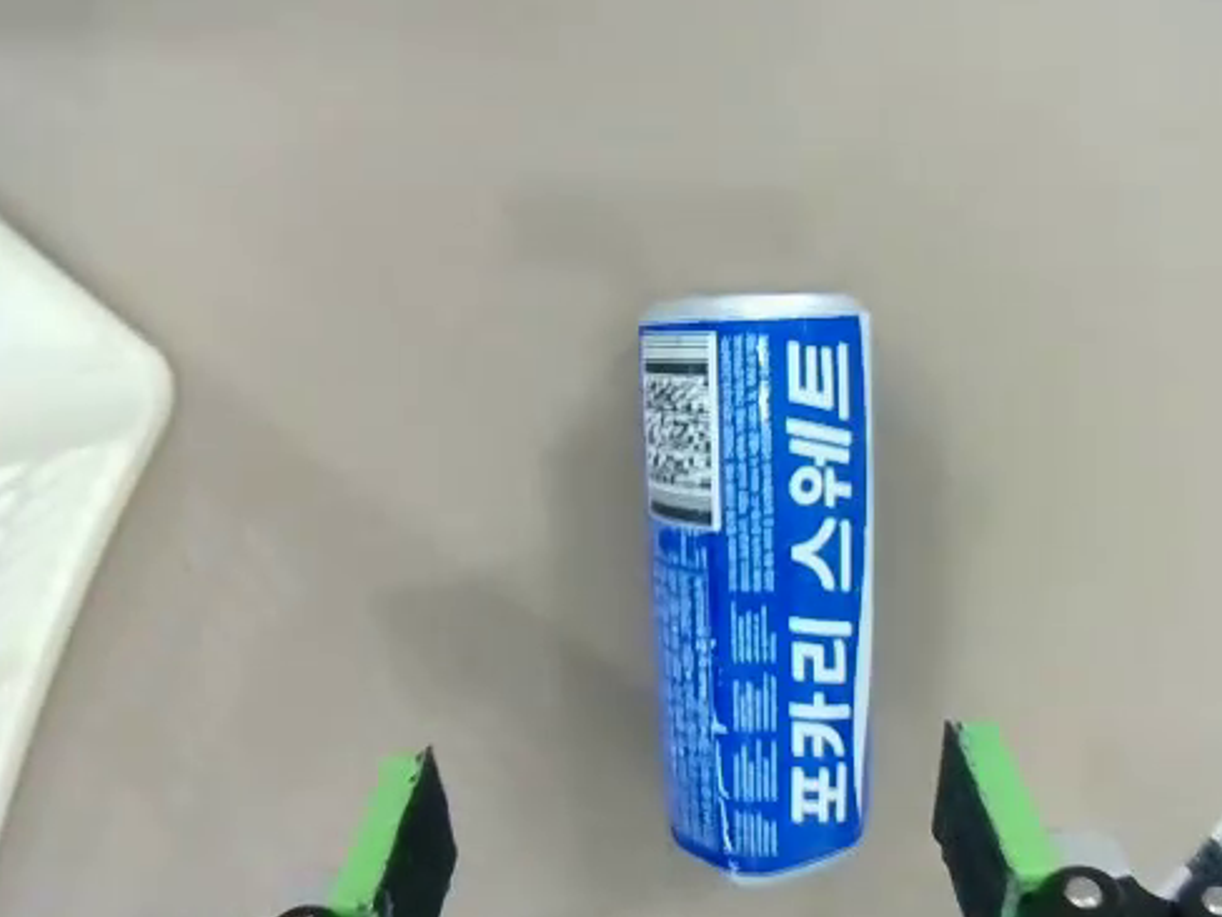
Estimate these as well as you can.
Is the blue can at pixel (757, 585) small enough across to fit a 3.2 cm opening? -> no
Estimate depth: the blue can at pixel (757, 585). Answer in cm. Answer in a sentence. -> The blue can at pixel (757, 585) appears at a camera distance of 18.5 cm.
